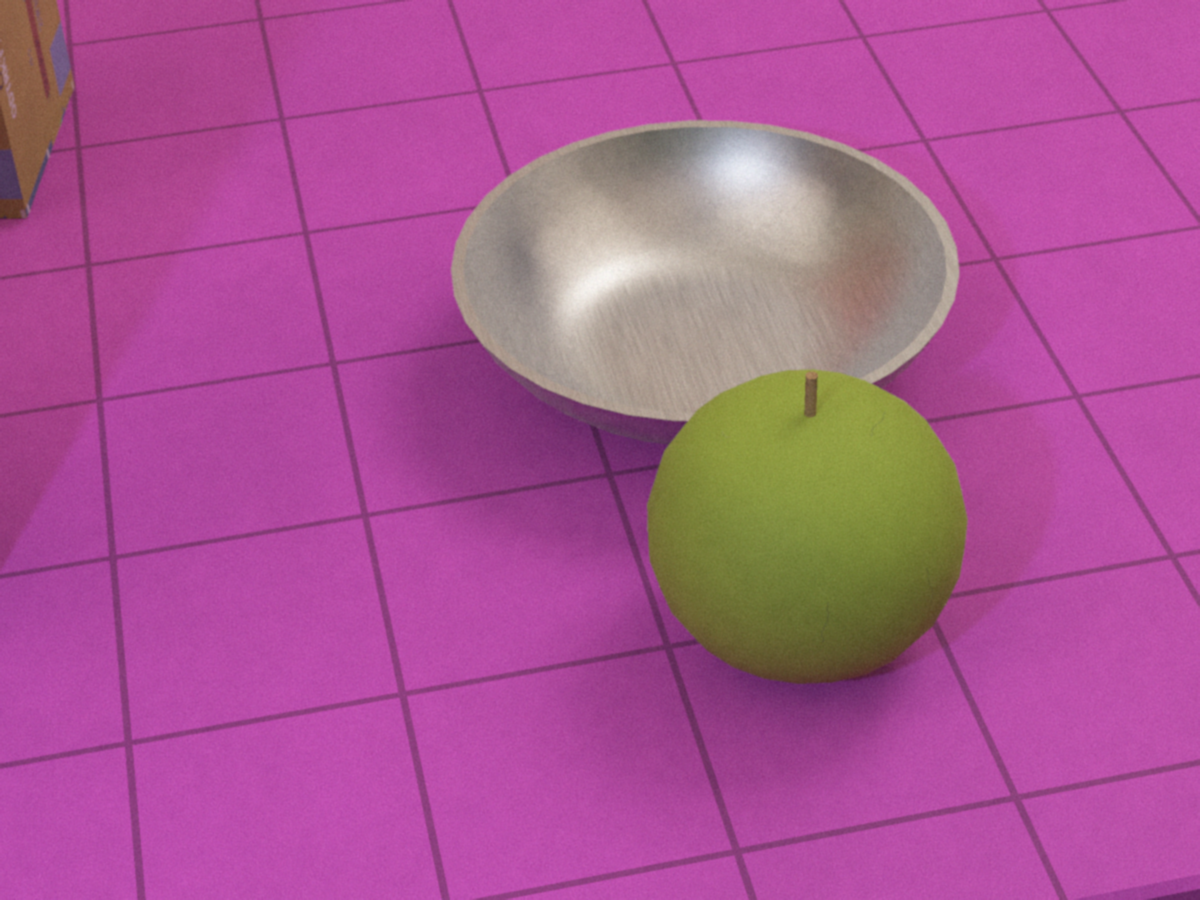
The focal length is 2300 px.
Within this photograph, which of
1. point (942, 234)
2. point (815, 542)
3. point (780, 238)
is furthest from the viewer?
point (780, 238)

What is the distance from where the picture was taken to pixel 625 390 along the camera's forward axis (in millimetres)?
574

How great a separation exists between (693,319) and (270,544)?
128 millimetres

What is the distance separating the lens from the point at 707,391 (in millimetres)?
573

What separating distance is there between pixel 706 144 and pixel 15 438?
0.196 meters

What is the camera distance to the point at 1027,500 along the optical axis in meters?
0.545

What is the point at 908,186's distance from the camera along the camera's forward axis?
0.590 meters

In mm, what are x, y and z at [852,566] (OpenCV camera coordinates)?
(51, 23, 461)

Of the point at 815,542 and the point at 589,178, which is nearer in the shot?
the point at 815,542

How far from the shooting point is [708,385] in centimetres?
57.4

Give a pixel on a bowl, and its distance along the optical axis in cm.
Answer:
[699,269], 61.1 cm

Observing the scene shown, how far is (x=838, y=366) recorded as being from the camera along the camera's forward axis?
0.577 metres

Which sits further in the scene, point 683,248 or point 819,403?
point 683,248

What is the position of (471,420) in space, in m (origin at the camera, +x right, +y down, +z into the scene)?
(-0.032, -0.007, 0.573)

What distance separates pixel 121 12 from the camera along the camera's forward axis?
2.398ft

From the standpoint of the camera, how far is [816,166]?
0.608 metres

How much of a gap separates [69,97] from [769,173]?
0.221 metres

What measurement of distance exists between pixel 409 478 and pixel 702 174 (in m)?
0.124
